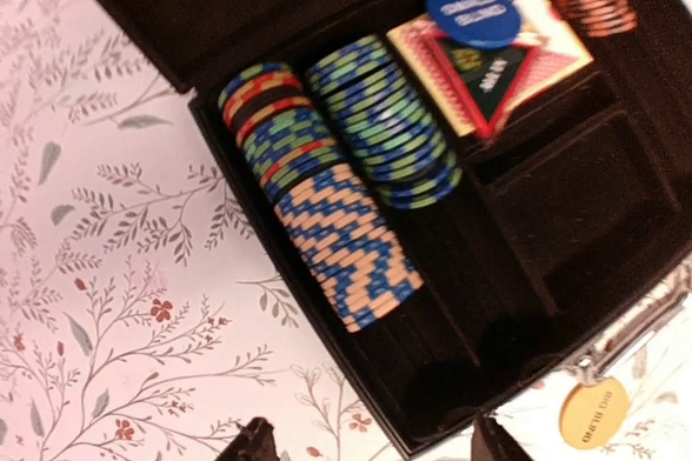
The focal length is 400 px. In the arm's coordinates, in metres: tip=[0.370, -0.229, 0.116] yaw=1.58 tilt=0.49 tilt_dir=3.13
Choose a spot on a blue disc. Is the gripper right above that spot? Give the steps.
Blue disc: at (474, 15)
Where the gripper would land: (373, 354)
Offset right in the picture ≈ 0.049 m
Offset up in the picture ≈ 0.160 m
Picture right, in the arm's axes = (cos(yaw), sin(yaw)) = (cos(1.58), sin(1.58)) = (-0.009, 1.000)
Picture up, in the arm's axes = (-sin(yaw), cos(yaw)) = (-1.000, -0.009)
Move = offset right × picture right + offset up × picture up = 0.049 × (-0.009, 1.000) + 0.160 × (-1.000, -0.009) = (-0.160, 0.048) m
New position = tip + move = (0.370, -0.229) + (-0.160, 0.048) = (0.210, -0.181) m
Length of the move = √((-0.160)² + 0.048²) = 0.167 m
Lined up (within 0.02 m)? 0.167 ≥ 0.02, so no
